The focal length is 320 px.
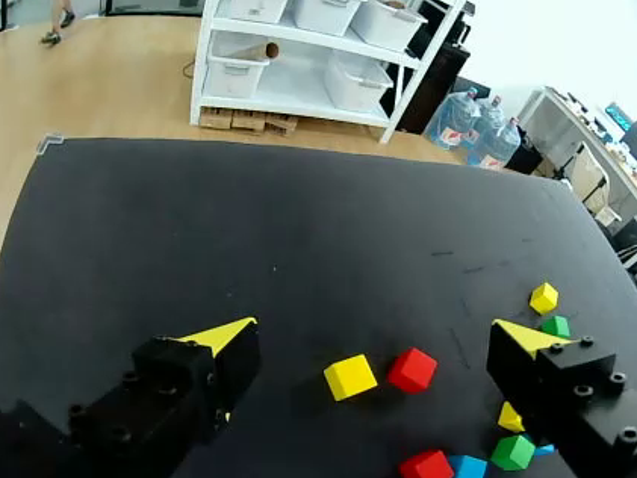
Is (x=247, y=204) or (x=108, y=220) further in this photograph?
(x=247, y=204)

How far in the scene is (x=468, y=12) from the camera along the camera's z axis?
1438 mm

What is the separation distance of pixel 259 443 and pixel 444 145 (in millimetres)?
2207

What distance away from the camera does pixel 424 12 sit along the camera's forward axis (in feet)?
4.932

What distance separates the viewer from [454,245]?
41.2cm

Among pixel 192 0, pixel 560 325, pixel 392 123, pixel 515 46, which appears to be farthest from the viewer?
pixel 192 0

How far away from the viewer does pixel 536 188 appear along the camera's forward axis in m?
0.617

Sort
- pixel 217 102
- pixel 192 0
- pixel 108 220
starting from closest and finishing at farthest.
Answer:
1. pixel 108 220
2. pixel 217 102
3. pixel 192 0

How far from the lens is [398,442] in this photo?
240 millimetres

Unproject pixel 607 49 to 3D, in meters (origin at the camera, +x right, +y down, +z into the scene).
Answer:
(2.877, -1.913, 1.774)

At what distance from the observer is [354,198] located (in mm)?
409

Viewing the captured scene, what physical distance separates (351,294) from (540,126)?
10.817 feet

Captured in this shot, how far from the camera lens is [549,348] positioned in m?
0.064

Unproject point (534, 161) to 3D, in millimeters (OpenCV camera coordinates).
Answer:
(1671, -588, 2010)

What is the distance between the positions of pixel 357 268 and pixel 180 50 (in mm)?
2397

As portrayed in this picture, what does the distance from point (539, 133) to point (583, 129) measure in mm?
749

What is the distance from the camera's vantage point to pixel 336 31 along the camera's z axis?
4.051 ft

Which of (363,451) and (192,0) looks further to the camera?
(192,0)

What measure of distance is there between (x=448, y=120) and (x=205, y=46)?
5.296 ft

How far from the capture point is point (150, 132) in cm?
140.1

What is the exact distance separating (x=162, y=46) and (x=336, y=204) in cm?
242.4

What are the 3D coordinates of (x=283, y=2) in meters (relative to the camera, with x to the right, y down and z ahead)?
(-0.193, -0.981, 1.070)
